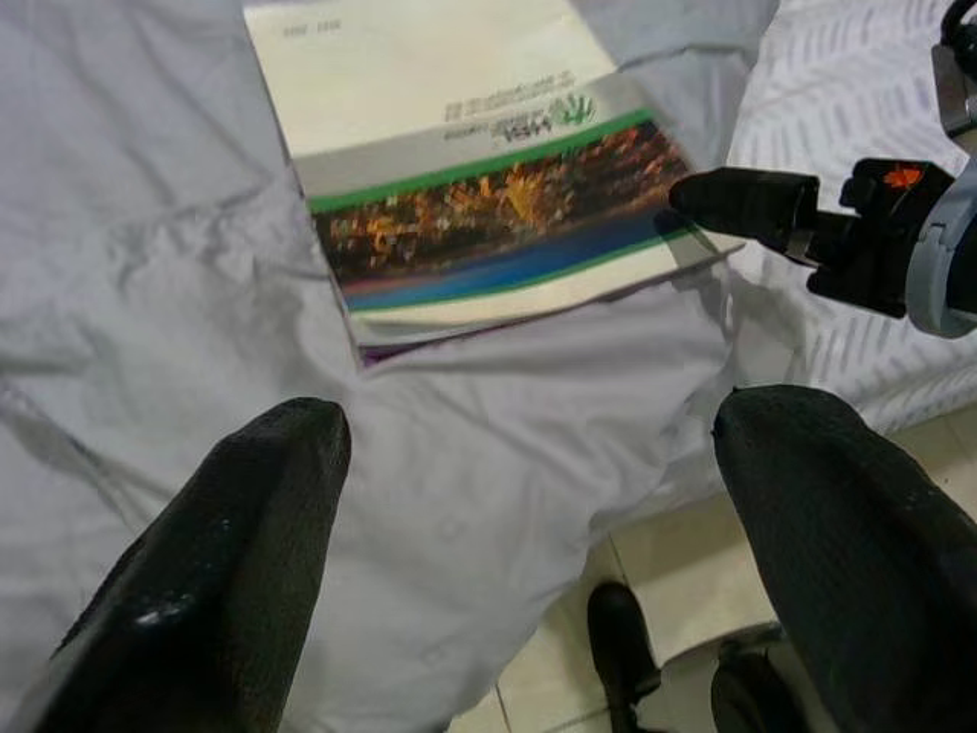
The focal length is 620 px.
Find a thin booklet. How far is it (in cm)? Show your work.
Pixel: (486, 174)
Edges: (304, 190), (634, 83)
Span in pixels = sqrt((634 - 304)^2 + (190 - 83)^2) = 347 px
Real span ≈ 20.1 cm
Depth = focal length * real span / span in pixels = 620 * 20.1 / 347 = 35.9 cm
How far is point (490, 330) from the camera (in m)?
0.296
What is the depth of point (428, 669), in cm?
27.9
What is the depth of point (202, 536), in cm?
6.2
